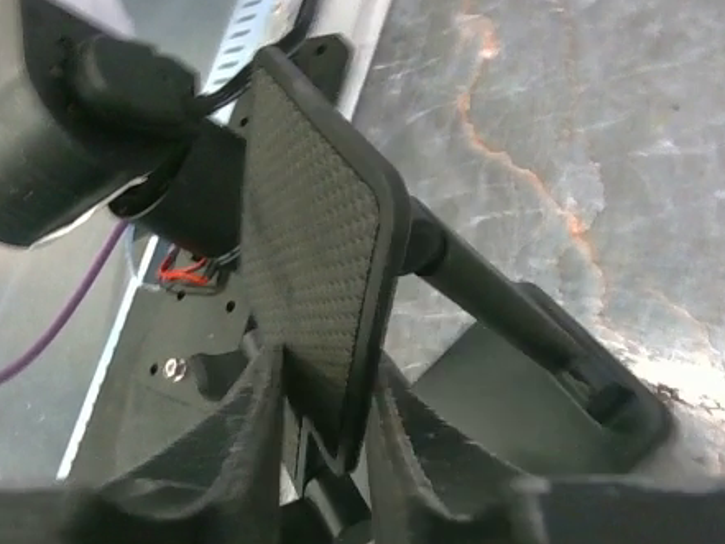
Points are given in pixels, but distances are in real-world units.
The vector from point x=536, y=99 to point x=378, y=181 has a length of 182 mm.
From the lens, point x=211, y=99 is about 251 mm away.
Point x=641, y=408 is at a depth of 186 mm.
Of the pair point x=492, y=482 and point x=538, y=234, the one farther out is point x=538, y=234.
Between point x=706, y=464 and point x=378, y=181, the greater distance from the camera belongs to point x=706, y=464.
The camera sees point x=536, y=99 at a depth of 258 mm.
